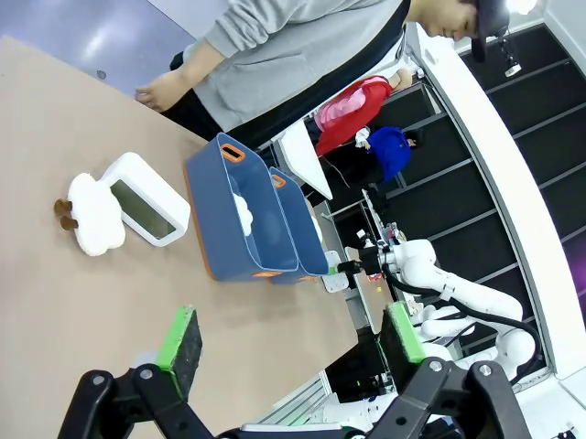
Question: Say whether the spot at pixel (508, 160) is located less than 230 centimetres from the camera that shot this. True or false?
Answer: false

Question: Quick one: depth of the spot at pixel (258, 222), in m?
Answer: 0.754 metres

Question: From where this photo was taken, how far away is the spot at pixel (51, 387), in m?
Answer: 0.241 metres

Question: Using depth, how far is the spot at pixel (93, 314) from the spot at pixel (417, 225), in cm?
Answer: 467.1 centimetres

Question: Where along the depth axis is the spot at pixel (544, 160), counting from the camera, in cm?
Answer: 350.6 centimetres

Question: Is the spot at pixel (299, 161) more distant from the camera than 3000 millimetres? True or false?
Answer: false

